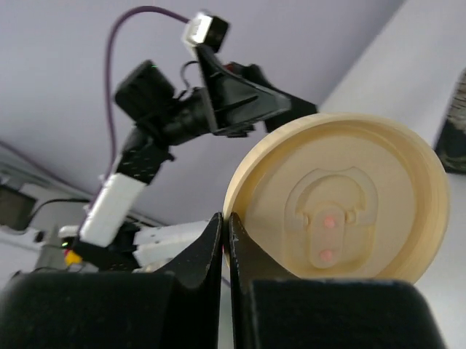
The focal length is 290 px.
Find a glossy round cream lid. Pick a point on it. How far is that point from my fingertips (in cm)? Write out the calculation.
Where the fingertips would meet: at (225, 215), depth ≈ 14.9 cm
Glossy round cream lid: at (340, 194), depth ≈ 15.1 cm
Ahead = object depth - fingertip depth = 15.1 - 14.9 = 0.2 cm
Right of the fingertips ≈ 6.1 cm
Down from the fingertips ≈ -1.1 cm
Straight-line distance = √(ahead² + right² + down²) = √(0.2² + 6.1² + (-1.1)²) = 6.2 cm
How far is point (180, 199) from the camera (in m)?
0.885
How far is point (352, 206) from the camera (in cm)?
15.4
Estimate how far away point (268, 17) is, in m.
0.691
